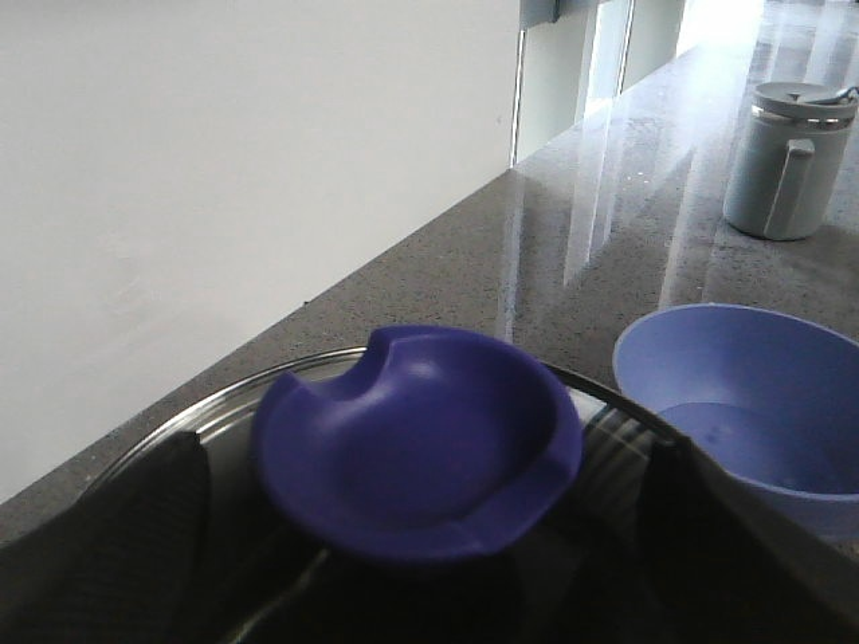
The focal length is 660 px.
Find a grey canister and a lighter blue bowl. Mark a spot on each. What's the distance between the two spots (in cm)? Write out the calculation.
Grey canister: pixel (795, 140), depth ≈ 55.8 cm
Lighter blue bowl: pixel (759, 383), depth ≈ 39.7 cm
Offset in the image plane ≈ 21.2 cm
Depth offset = 55.8 − 39.7 = 16.1 cm
Total distance = √(offset in the image plane² + depth offset²) = √(21.2² + 16.1²) = 26.6 cm
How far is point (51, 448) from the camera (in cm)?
35.9
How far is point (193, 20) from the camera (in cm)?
35.3
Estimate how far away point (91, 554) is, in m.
0.08
